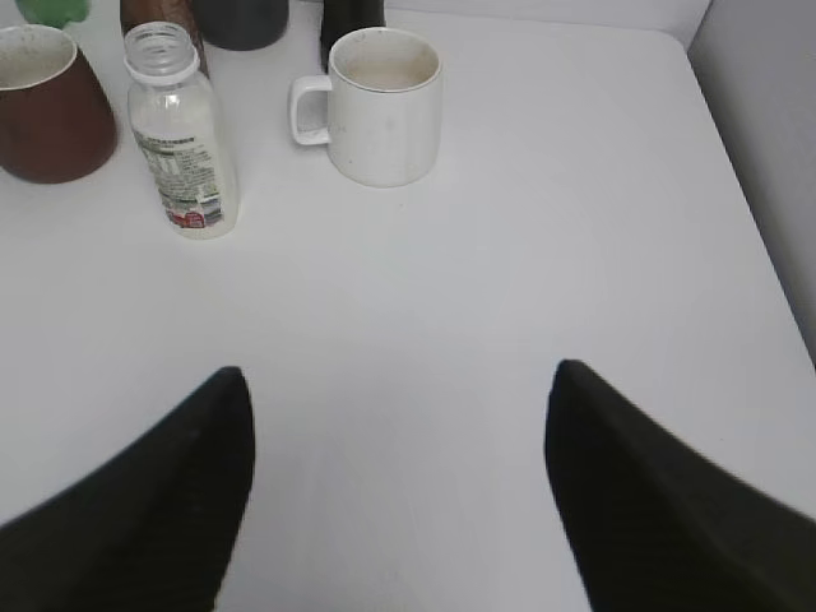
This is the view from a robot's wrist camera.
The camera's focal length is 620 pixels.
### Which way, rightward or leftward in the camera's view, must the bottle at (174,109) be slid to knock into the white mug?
rightward

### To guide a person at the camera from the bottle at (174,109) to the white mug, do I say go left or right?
right

